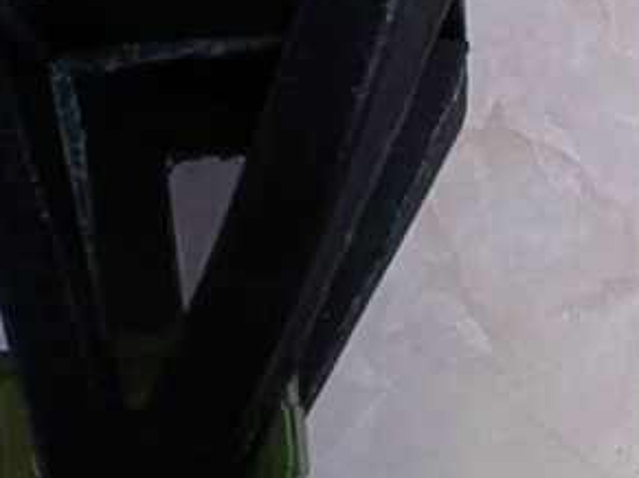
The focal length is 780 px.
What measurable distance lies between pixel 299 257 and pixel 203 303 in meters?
0.012

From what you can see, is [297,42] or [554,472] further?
[554,472]

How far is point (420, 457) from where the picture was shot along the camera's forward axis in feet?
0.558

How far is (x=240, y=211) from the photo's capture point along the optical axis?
7.9 centimetres

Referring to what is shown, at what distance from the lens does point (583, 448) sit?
160 millimetres

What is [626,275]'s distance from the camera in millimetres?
169

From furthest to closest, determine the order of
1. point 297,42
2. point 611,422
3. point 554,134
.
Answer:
point 554,134 → point 611,422 → point 297,42

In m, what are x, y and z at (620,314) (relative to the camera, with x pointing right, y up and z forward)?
(0.068, -0.017, 0.167)

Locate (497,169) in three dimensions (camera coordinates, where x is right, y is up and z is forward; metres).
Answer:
(0.044, 0.017, 0.187)

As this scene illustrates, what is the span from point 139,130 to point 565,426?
114mm

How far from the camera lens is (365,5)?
76 millimetres

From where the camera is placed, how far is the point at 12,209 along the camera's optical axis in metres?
0.083

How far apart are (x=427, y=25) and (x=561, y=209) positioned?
4.22 inches

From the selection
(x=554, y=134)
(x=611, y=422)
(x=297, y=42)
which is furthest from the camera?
(x=554, y=134)

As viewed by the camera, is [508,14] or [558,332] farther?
[508,14]

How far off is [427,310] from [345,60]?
112 mm

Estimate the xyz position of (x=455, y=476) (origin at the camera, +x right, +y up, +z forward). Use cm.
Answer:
(3.1, -5.2, 16.7)

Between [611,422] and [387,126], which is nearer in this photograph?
[387,126]

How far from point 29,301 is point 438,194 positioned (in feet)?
0.407

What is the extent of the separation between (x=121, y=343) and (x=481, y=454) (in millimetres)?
104

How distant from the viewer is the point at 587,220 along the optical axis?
0.577ft

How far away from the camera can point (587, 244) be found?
0.174 m

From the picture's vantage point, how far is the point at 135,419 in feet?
0.276
